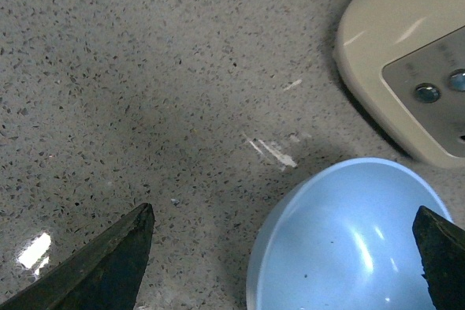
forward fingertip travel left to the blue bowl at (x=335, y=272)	62 mm
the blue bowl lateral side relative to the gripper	right
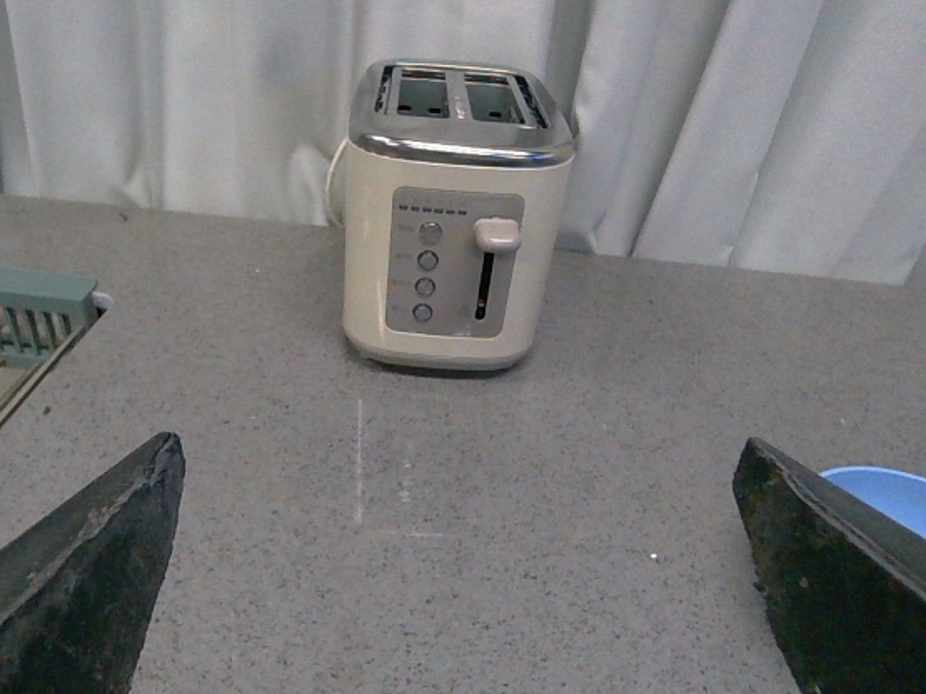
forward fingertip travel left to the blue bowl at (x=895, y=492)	195 mm
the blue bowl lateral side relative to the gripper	right
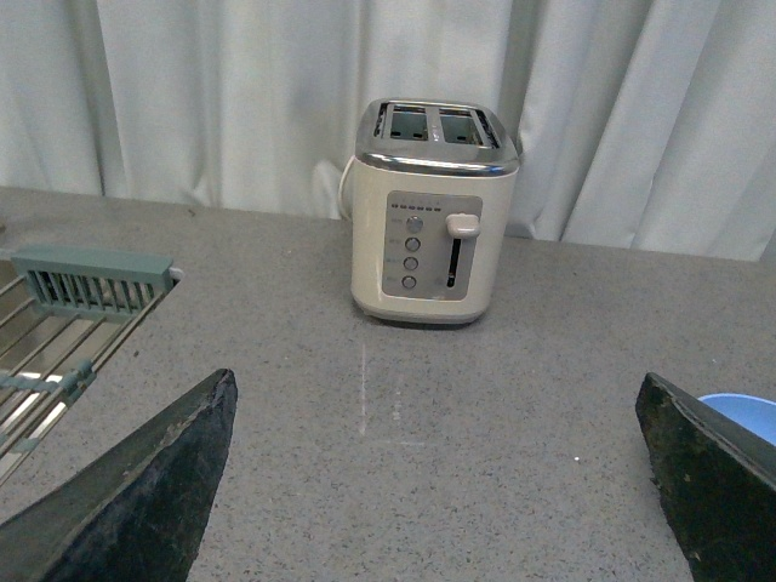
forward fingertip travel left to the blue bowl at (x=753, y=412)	196 mm
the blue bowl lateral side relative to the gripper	right
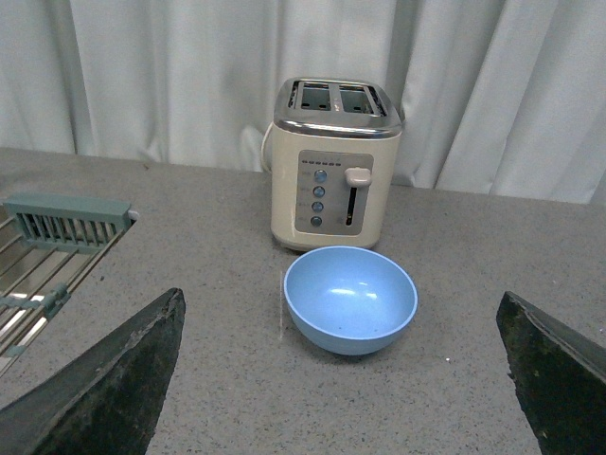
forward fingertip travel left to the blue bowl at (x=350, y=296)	265 mm
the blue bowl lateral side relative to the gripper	right
